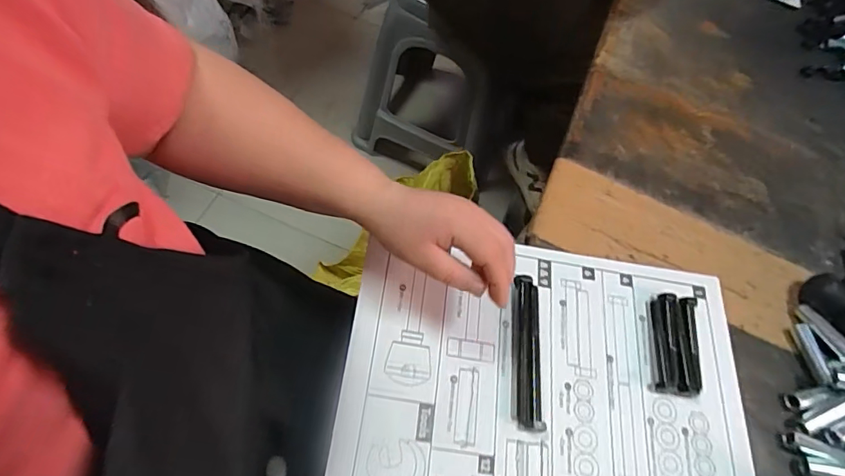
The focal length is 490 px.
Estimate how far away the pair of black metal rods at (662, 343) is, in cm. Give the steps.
Opposite edges: (661, 293), (667, 392)
True span: about 8.5 cm
Span in pixels = sqrt((667 - 661)^2 + (392 - 293)^2) = 99 px
Depth = focal length * true span / span in pixels = 490 * 8.5 / 99 = 42.1 cm
